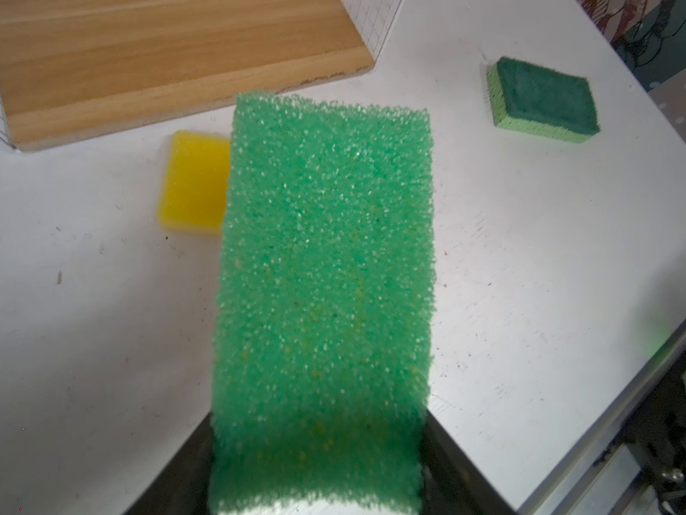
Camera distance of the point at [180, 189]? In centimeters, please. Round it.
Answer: 19
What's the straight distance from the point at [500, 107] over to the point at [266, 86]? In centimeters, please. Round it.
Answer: 24
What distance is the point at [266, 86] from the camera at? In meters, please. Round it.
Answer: 0.24
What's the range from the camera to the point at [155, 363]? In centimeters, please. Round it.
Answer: 18
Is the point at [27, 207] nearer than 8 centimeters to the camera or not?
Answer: No
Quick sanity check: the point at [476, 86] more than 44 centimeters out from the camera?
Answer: No
